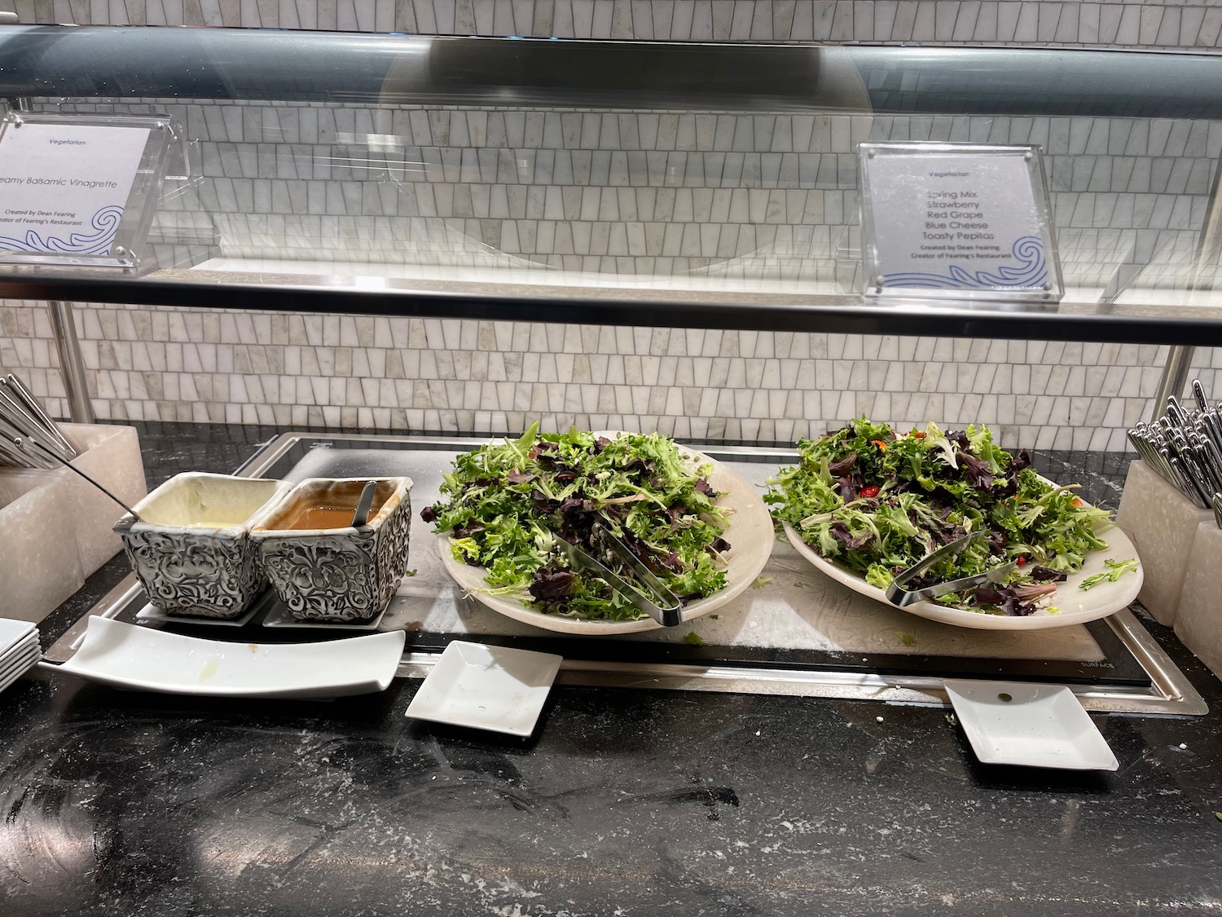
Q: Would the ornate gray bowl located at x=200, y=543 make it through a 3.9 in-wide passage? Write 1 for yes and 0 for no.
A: 0
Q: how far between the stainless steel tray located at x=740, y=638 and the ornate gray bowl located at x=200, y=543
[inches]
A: approximately 21.6 in
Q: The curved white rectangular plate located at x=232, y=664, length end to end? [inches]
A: approximately 13.4 in
